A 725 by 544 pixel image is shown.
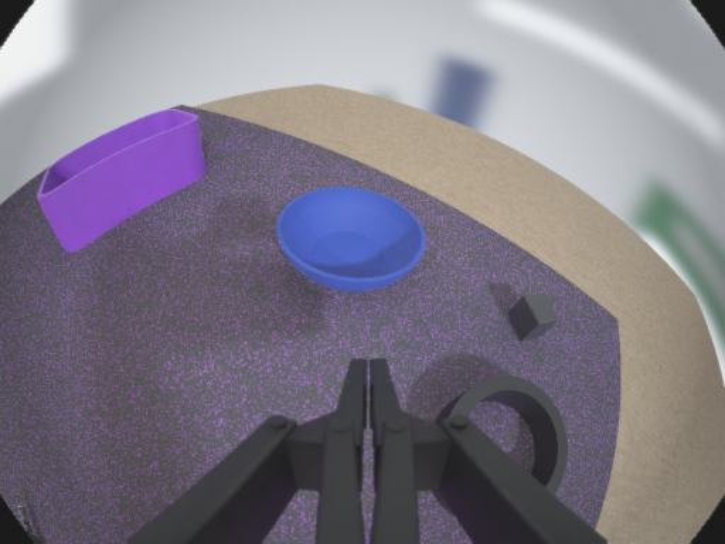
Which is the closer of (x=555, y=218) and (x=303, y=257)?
(x=303, y=257)

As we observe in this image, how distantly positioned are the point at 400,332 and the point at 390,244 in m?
0.084

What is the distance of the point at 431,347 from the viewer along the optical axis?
180mm

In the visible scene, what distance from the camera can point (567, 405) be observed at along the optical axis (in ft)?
0.498

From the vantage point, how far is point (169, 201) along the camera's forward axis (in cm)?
25.2

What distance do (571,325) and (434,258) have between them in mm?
168

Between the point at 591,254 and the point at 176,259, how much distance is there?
2614 mm

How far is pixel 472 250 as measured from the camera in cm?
26.5

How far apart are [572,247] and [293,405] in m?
2.352

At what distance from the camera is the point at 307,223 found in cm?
23.1

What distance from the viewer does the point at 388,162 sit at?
6.612ft

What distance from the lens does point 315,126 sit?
96.80 inches

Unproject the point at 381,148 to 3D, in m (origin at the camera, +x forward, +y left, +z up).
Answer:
(2.229, -0.174, 1.130)

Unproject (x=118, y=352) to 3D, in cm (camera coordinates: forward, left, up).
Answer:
(13.0, 18.1, -5.9)

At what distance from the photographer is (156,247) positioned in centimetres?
20.3

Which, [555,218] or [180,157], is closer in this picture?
[180,157]

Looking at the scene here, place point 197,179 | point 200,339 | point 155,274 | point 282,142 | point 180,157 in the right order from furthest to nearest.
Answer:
1. point 282,142
2. point 197,179
3. point 180,157
4. point 155,274
5. point 200,339
